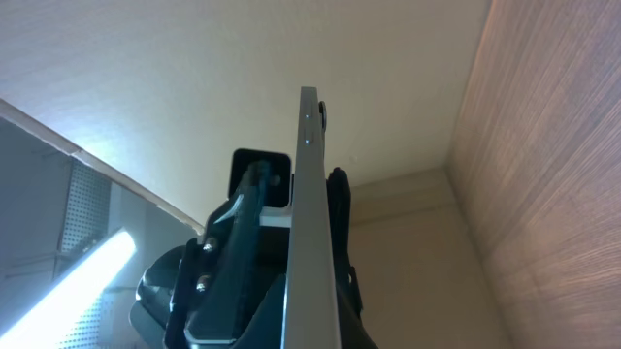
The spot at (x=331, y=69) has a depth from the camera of 20.4 inches.
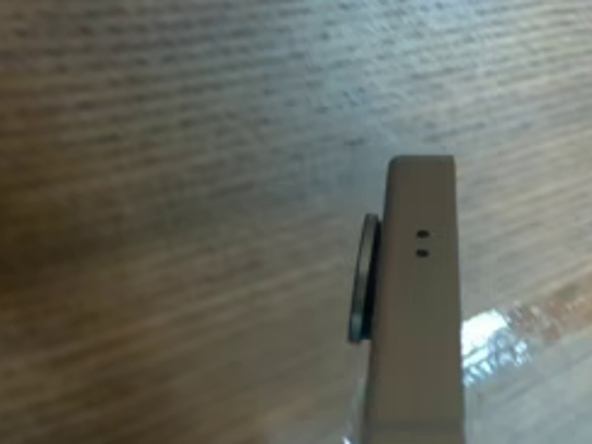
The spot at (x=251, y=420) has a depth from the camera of 5.4 inches.
